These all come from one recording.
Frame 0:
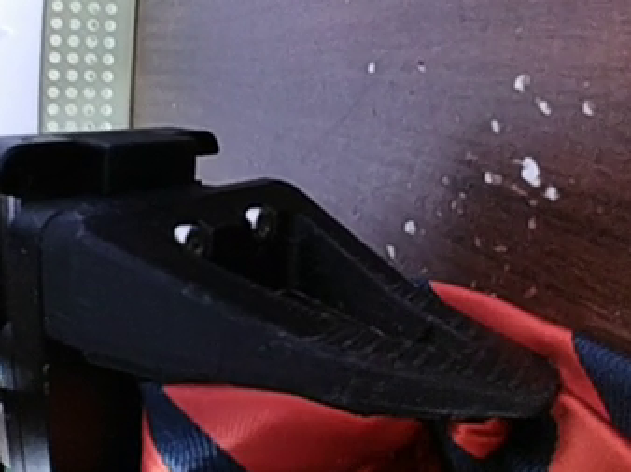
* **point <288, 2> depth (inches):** 7.8
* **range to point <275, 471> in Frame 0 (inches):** 3.5
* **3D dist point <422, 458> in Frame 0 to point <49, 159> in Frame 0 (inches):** 3.3
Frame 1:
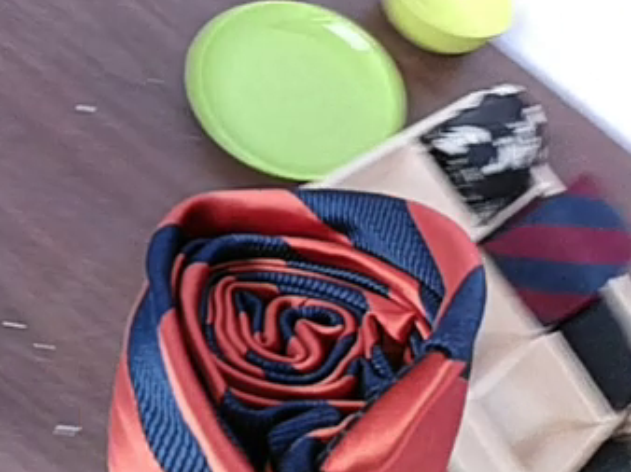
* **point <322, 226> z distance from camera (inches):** 4.7
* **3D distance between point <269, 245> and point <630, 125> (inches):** 21.4
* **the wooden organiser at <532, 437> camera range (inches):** 15.1
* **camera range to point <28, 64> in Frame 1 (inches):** 15.5
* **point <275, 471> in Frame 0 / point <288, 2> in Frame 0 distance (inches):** 6.2
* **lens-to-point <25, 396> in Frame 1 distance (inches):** 12.7
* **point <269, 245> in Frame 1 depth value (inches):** 4.6
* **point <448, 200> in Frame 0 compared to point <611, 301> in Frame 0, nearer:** point <611, 301> in Frame 0
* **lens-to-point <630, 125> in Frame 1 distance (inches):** 21.7
